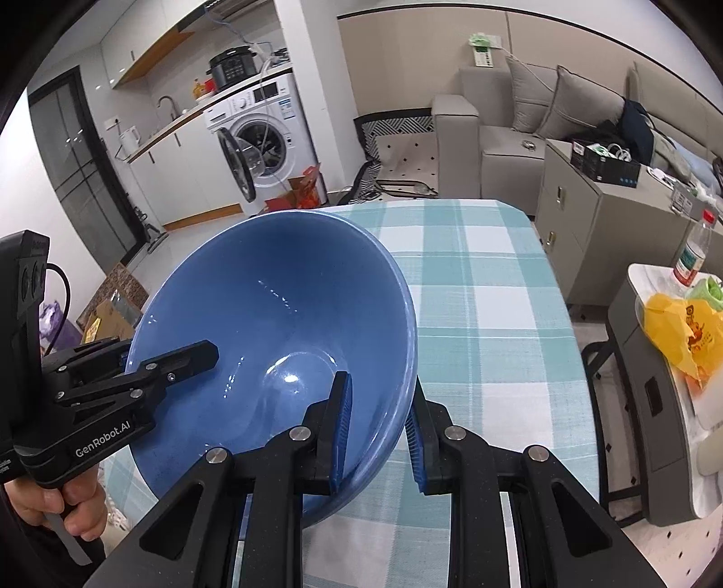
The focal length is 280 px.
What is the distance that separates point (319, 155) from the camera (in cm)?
133.6

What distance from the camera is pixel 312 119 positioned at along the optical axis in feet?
3.806

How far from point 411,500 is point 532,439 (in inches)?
5.18

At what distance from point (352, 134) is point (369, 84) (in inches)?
16.03

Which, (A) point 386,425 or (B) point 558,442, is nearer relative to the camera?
(A) point 386,425

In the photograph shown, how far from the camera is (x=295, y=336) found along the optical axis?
0.190 metres

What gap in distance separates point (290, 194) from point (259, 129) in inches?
17.53

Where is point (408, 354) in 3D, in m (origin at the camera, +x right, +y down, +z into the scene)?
(0.011, 0.014, 0.093)

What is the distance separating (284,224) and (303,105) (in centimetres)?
142.0

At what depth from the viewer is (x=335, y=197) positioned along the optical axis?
59.77 inches

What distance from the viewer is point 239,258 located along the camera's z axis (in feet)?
0.546

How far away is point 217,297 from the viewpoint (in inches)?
6.64

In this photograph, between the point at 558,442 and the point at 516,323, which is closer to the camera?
the point at 558,442

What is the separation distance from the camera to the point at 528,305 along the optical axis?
329 mm

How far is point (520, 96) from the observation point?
3.263ft

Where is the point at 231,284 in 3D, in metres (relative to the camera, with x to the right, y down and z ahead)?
(-0.098, -0.019, 0.171)

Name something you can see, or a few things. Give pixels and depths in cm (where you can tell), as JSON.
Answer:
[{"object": "washing machine", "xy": [267, 136], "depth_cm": 121.8}, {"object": "yellow bag", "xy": [683, 330]}, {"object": "low side table", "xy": [651, 407]}, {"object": "plastic bottle", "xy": [694, 253]}, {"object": "bowl", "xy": [280, 290], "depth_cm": 18.0}, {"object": "grey cabinet", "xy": [588, 213], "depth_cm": 51.0}]

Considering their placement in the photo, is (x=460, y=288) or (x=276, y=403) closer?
(x=276, y=403)
